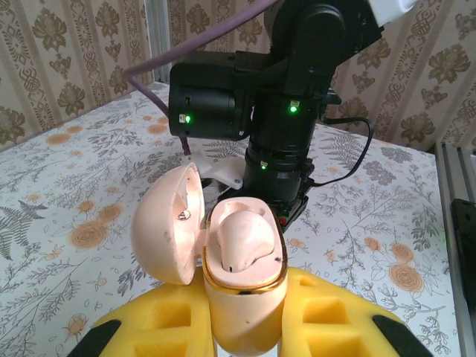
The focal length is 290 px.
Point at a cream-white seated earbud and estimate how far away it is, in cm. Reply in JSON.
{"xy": [245, 234], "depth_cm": 7.0}
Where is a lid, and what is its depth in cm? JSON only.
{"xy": [169, 215], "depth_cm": 6.6}
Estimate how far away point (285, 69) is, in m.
0.204
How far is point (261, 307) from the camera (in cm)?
6.7
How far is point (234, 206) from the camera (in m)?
0.099
